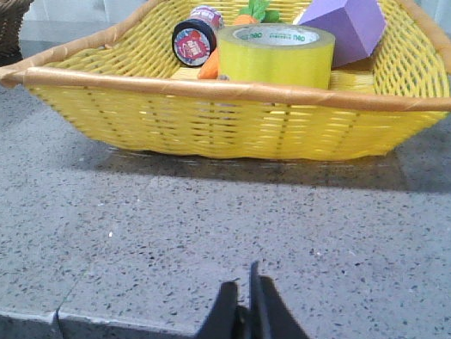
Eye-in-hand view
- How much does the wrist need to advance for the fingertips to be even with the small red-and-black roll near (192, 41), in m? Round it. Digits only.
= 0.40
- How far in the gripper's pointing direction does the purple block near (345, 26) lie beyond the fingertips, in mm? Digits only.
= 347
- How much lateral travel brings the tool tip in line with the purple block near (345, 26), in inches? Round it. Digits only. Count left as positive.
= -4
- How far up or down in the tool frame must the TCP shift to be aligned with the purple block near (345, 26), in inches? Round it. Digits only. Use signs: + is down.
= -3
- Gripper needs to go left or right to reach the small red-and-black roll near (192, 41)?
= left
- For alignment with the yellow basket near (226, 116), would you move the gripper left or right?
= left
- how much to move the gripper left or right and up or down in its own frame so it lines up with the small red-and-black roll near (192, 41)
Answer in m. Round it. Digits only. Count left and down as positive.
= 0.06, -0.07
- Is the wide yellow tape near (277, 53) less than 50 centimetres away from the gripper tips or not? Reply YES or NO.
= YES.
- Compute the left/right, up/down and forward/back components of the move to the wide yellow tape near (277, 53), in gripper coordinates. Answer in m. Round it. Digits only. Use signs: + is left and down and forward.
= -0.03, -0.06, 0.28
